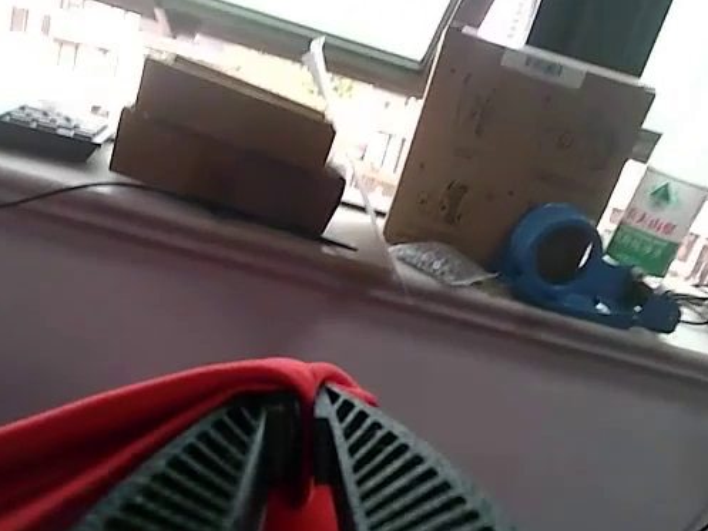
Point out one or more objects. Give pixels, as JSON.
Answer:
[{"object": "window ledge", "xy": [308, 258]}]

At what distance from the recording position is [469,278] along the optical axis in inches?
23.84

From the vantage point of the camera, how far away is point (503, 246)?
63.0 centimetres

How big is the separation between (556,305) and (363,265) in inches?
7.22

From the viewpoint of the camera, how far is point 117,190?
1.808ft

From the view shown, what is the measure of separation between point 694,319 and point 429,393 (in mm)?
294

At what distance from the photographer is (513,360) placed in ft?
2.046

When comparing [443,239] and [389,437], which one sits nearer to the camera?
[389,437]

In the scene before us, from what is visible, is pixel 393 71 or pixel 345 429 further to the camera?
pixel 393 71

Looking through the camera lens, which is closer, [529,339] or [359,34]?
[529,339]

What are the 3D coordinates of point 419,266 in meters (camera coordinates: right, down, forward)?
(0.061, 0.001, 0.602)

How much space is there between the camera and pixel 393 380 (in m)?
0.625

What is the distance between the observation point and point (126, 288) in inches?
22.50

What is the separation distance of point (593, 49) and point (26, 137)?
556 mm

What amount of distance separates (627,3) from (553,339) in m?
0.352

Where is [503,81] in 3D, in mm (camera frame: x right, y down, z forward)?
(132, -163, 587)

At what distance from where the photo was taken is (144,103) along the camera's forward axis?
518 millimetres

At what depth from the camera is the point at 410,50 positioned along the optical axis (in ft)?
2.677
